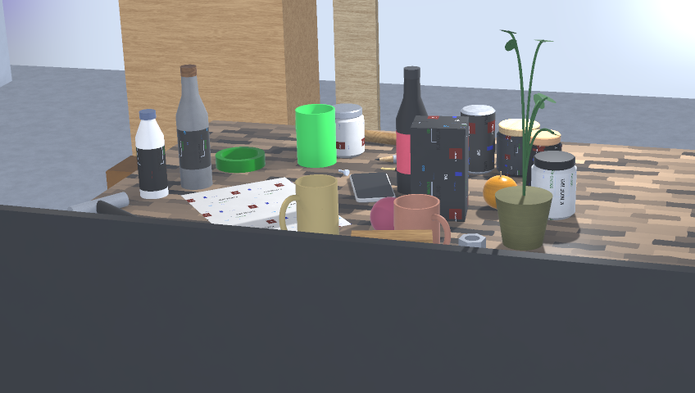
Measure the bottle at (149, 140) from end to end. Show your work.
Physical size ≈ 16.8 cm
Edge pixels: (147, 109), (154, 198)
Size in pixels = √((154 − 147)² + (198 − 109)²) = 89 px
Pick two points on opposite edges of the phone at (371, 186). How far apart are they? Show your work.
Physical size ≈ 7.2 cm
Edge pixels: (352, 188), (390, 186)
Size in pixels = √((390 − 352)² + (188 − 186)²) = 38 px
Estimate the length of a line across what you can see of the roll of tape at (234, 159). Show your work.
Physical size ≈ 9.6 cm
Edge pixels: (215, 159), (265, 159)
Size in pixels = 265 − 215 = 50 px
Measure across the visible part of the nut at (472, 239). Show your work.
Physical size ≈ 4.2 cm
Edge pixels: (459, 238), (485, 241)
Size in pixels = √((485 − 459)² + (241 − 238)²) = 26 px
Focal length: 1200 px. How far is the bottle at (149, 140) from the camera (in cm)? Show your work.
Depth = focal length × physical size / size in pixels = 1200 × 16.8 / 89 = 226.5 cm
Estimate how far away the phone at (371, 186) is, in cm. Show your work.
Depth = focal length × physical size / size in pixels = 1200 × 7.2 / 38 = 227.4 cm
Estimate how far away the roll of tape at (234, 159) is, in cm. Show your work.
Depth = focal length × physical size / size in pixels = 1200 × 9.6 / 50 = 230.4 cm
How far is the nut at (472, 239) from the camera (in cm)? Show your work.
Depth = focal length × physical size / size in pixels = 1200 × 4.2 / 26 = 193.8 cm
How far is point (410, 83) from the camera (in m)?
2.15
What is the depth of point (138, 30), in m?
5.22
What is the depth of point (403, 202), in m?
1.94
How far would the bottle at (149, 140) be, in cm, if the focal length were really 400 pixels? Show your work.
Depth = focal length × physical size / size in pixels = 400 × 16.8 / 89 = 75.5 cm
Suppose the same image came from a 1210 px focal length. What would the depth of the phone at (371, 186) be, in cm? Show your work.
Depth = focal length × physical size / size in pixels = 1210 × 7.2 / 38 = 229.3 cm
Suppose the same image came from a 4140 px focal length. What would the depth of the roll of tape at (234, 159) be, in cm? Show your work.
Depth = focal length × physical size / size in pixels = 4140 × 9.6 / 50 = 794.9 cm
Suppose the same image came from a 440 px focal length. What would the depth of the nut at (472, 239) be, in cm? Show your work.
Depth = focal length × physical size / size in pixels = 440 × 4.2 / 26 = 71.1 cm
